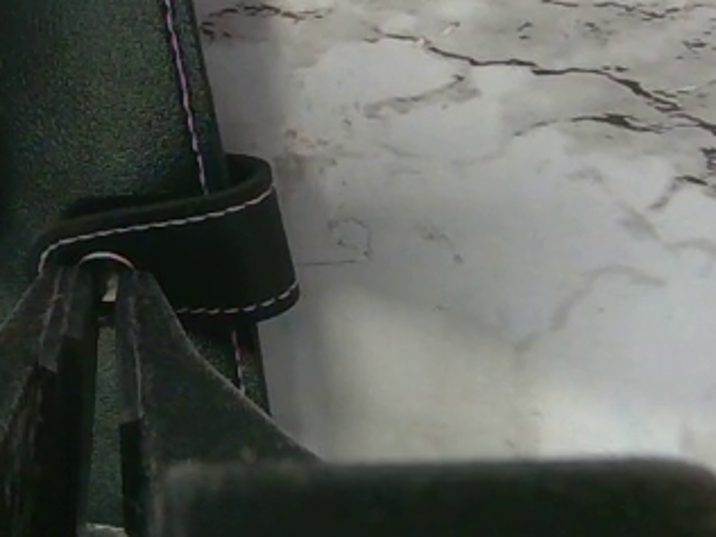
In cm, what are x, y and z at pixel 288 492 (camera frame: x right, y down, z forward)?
(-0.2, 0.7, 3.4)

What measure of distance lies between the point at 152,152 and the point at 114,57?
0.015m

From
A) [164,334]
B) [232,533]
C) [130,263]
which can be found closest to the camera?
[232,533]

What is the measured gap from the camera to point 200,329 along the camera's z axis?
0.491 feet

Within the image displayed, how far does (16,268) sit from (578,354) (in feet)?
0.289

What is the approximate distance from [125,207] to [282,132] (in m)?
0.026

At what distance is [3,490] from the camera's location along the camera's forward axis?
0.067 metres

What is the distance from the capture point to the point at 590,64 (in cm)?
13.4

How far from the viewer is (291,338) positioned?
169 millimetres

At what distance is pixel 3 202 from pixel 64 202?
0.038ft

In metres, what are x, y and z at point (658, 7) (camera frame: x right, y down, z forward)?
(0.036, -0.032, 0.128)

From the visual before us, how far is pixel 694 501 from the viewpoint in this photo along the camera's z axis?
37mm

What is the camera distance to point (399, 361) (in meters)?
0.166

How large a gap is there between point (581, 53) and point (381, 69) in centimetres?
2.6

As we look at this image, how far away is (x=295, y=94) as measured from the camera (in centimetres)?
14.6

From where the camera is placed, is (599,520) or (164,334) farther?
(164,334)

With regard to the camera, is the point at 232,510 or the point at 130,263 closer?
the point at 232,510

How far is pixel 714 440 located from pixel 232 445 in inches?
3.84

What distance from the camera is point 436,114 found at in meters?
0.142

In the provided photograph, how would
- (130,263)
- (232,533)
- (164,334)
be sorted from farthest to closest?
1. (130,263)
2. (164,334)
3. (232,533)

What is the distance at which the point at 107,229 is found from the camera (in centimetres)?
14.4

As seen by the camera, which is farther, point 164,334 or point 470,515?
point 164,334

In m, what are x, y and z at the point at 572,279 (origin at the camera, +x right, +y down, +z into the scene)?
(0.029, 0.001, 0.151)
